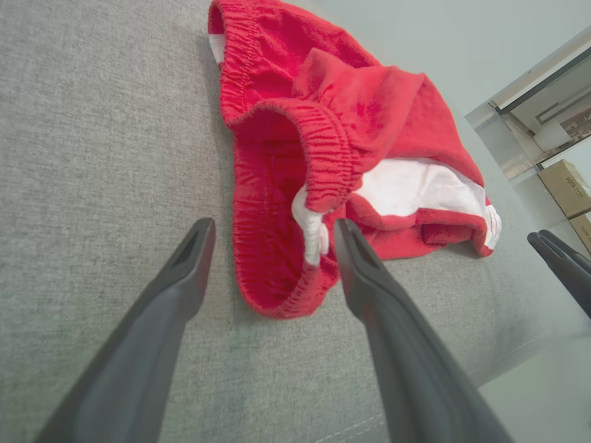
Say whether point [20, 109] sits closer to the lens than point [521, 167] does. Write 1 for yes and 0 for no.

1

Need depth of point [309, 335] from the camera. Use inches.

about 5.7 inches

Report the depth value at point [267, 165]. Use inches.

about 5.5 inches

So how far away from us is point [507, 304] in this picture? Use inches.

about 12.1 inches

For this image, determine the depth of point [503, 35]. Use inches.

about 32.8 inches

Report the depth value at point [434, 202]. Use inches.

about 7.8 inches

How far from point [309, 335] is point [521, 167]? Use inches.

about 140.8 inches

